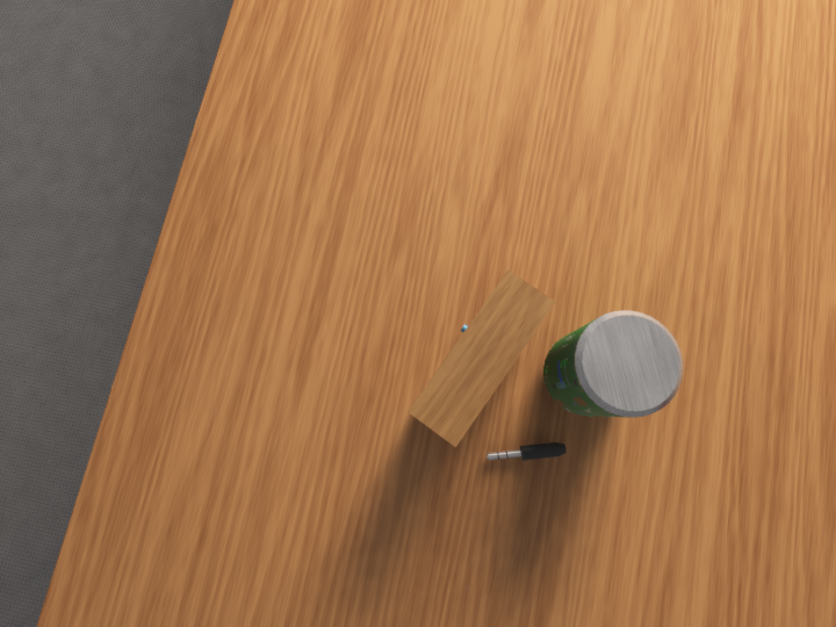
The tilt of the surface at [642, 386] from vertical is 90 degrees.
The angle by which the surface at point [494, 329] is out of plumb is 90 degrees.
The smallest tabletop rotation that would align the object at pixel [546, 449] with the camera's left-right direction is 6 degrees.
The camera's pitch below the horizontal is 79 degrees.
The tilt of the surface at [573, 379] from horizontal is 89 degrees.
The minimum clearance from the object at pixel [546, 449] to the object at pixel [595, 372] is 0.028 m.
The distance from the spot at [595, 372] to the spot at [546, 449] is 0.115 m.
